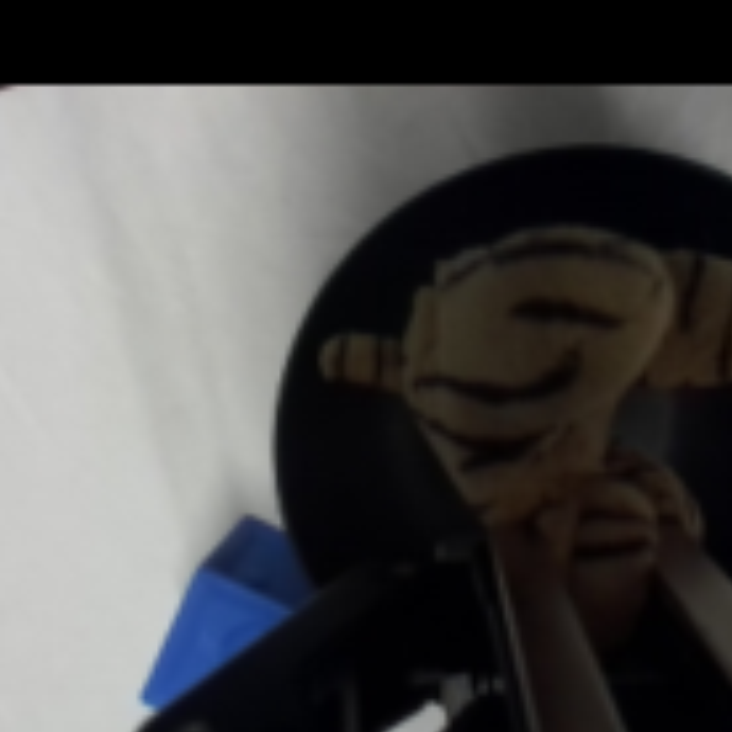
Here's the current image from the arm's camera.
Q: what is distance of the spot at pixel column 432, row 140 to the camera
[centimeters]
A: 23.7 cm
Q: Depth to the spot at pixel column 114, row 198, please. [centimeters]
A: 25.4 cm
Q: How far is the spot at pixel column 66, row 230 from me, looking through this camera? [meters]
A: 0.258 m
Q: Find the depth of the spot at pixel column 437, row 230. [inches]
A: 7.4 in
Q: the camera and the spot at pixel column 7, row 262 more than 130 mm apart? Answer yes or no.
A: yes
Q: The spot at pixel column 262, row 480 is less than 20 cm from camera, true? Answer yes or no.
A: no
